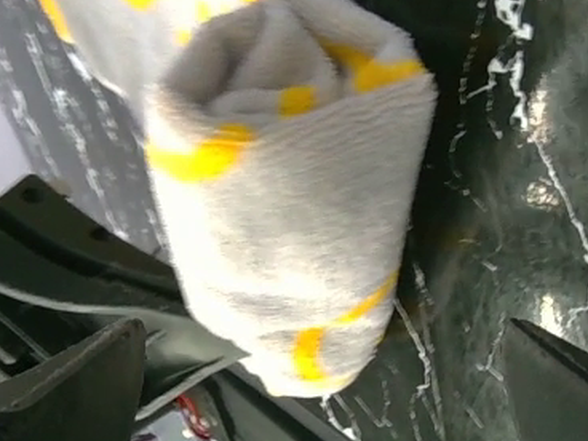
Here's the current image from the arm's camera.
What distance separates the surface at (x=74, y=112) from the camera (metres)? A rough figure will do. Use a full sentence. The distance between the camera and the surface at (x=74, y=112) comes out to 0.45 m.
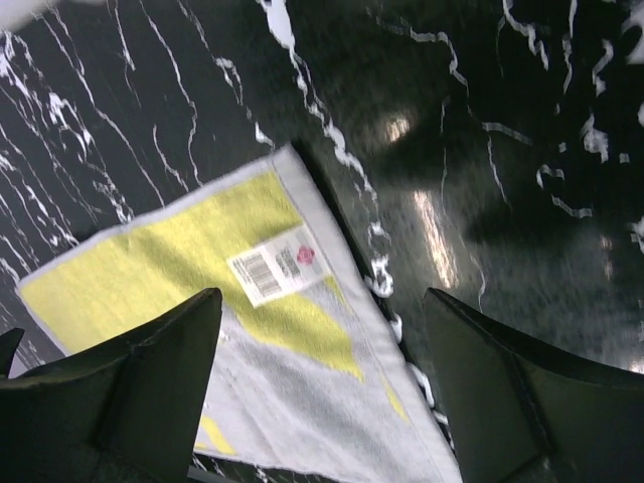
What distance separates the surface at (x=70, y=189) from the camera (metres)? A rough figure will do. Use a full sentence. The distance between the camera and the surface at (x=70, y=189) comes out to 0.30 m.
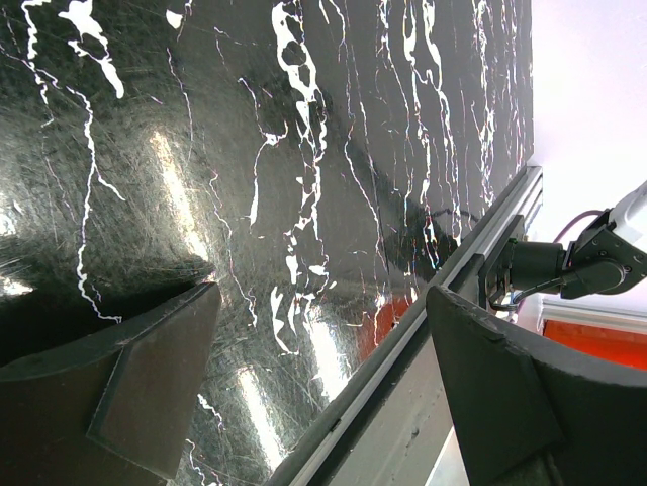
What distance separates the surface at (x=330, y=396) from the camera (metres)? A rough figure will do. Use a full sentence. The distance between the camera and the surface at (x=330, y=396) comes out to 0.22 m.
